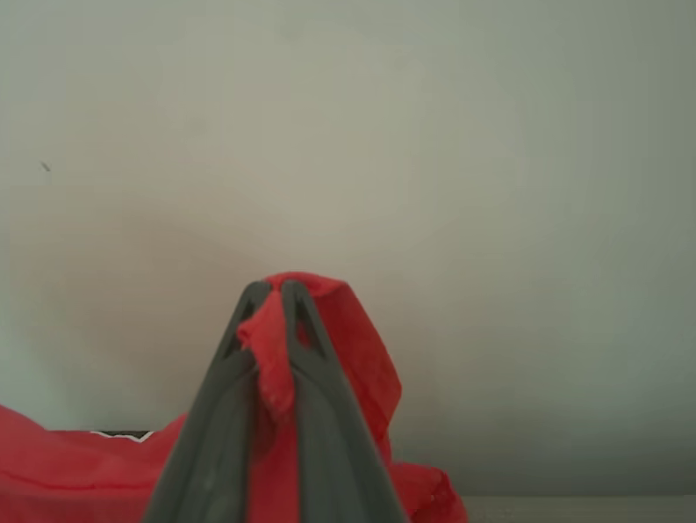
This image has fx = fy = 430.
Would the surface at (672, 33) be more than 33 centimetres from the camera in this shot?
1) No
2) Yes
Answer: 1)
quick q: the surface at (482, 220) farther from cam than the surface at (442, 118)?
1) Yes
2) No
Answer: 1)
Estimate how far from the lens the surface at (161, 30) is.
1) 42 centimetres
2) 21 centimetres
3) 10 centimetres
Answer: 2)
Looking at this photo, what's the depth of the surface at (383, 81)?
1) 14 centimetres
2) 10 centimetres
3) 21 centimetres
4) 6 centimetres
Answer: 3)
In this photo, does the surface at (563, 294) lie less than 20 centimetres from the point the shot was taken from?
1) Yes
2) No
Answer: 2)
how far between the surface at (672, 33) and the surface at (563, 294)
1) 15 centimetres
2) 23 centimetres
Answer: 1)
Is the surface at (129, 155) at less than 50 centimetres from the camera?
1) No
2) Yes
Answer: 2)
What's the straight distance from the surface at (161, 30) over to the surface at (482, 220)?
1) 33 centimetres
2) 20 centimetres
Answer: 2)
